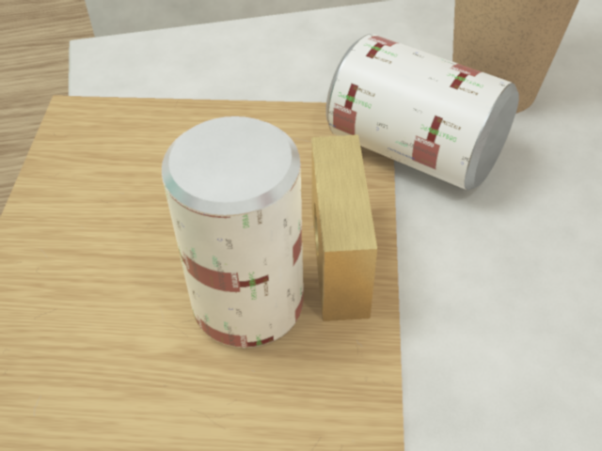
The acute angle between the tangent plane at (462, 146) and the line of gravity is 25 deg.
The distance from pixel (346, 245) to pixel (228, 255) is 6.7cm.
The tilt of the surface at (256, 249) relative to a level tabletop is 90 deg.
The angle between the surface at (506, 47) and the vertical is 6 deg.
